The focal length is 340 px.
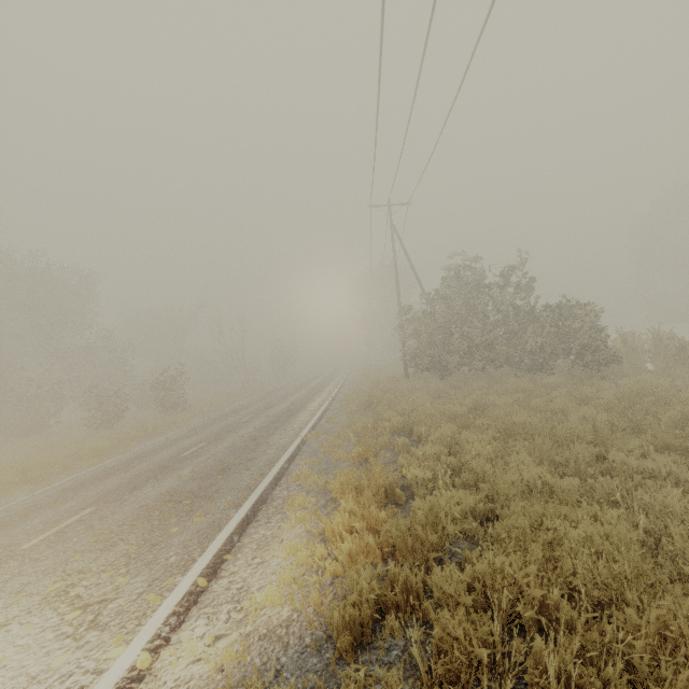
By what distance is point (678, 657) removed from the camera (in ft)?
7.36

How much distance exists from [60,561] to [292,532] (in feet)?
11.5

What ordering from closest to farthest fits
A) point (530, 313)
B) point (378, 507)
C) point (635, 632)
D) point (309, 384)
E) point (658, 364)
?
1. point (635, 632)
2. point (378, 507)
3. point (658, 364)
4. point (530, 313)
5. point (309, 384)

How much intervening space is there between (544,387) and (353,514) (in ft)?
32.0

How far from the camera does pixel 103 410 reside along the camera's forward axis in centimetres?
2077

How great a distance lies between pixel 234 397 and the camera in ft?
98.1

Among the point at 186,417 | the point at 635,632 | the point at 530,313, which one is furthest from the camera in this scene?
the point at 186,417

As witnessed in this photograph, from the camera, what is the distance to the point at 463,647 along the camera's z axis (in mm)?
2811

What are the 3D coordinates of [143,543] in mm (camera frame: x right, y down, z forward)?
(-3205, 3171, 5500)

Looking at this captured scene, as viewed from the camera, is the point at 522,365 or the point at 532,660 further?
the point at 522,365

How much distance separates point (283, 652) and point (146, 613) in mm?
1780

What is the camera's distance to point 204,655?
3.39 metres

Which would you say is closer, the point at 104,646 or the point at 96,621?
the point at 104,646

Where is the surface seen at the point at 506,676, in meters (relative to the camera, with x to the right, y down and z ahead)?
(1.28, 2.63, 2.73)

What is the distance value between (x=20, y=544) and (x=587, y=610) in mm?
8598

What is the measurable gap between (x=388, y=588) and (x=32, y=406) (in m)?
28.3

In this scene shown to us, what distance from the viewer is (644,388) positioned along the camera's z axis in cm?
952

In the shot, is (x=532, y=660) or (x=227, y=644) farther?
(x=227, y=644)

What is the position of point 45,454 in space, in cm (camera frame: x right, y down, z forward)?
(-1357, 501, 1565)

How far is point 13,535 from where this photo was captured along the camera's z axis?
6.57 meters

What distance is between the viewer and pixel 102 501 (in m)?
7.71
